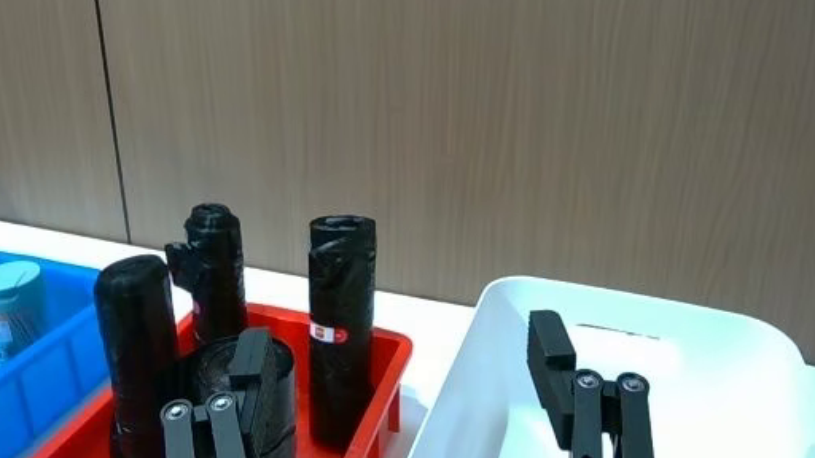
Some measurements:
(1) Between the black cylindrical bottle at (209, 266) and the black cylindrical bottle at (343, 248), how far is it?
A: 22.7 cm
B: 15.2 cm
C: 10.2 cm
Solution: C
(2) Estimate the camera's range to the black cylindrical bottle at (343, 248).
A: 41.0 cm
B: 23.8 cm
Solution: A
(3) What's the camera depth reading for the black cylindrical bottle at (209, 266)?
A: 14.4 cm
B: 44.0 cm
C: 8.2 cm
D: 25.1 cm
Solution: B
